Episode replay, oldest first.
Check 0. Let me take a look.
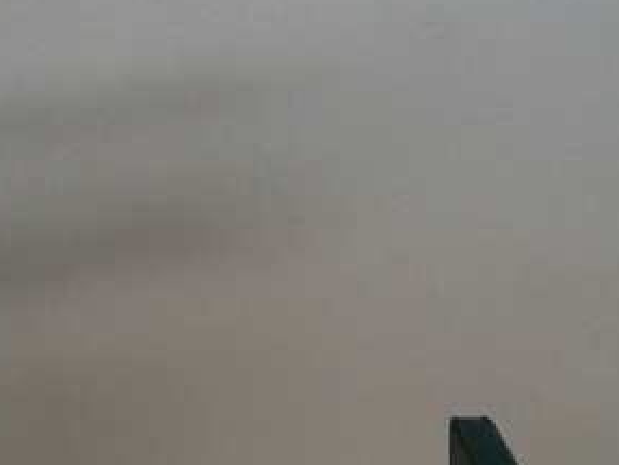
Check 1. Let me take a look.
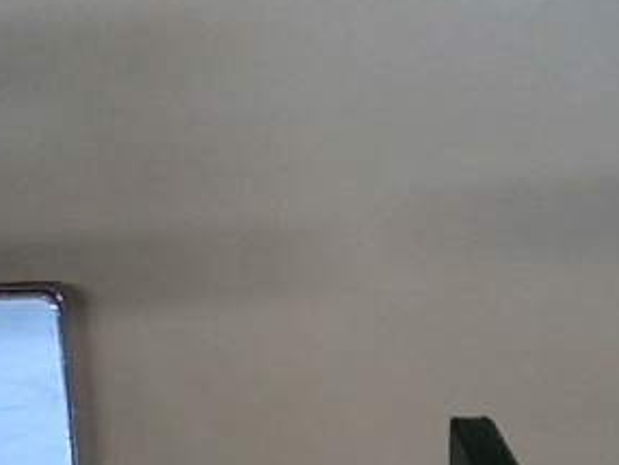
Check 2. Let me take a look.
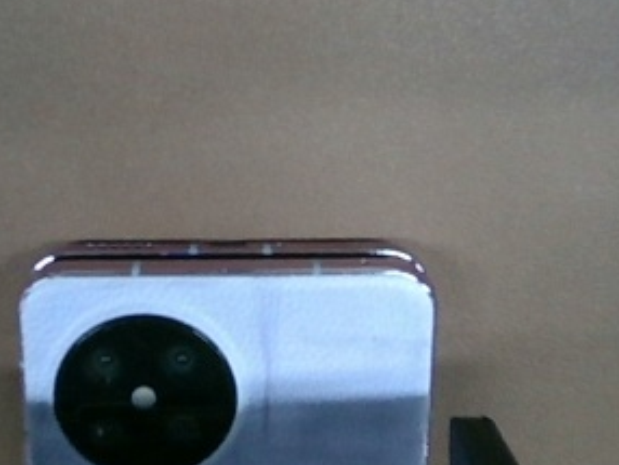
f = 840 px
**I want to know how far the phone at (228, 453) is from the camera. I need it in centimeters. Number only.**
15.3

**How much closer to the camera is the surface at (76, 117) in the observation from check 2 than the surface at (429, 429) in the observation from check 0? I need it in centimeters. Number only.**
53.6

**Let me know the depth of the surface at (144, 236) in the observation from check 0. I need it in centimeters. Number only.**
62.4

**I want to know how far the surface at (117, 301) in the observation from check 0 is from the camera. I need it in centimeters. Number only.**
63.9

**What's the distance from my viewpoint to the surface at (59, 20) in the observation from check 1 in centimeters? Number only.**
30.9

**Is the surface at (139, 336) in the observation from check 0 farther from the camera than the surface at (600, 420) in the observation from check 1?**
yes

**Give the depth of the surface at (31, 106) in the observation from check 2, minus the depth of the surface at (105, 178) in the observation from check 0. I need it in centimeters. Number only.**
-46.2

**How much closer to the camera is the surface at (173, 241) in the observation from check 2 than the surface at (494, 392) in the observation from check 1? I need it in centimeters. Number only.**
21.5

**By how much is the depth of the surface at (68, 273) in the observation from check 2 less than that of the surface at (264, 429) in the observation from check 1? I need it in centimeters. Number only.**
22.7

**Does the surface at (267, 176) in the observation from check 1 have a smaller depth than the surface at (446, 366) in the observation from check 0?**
yes

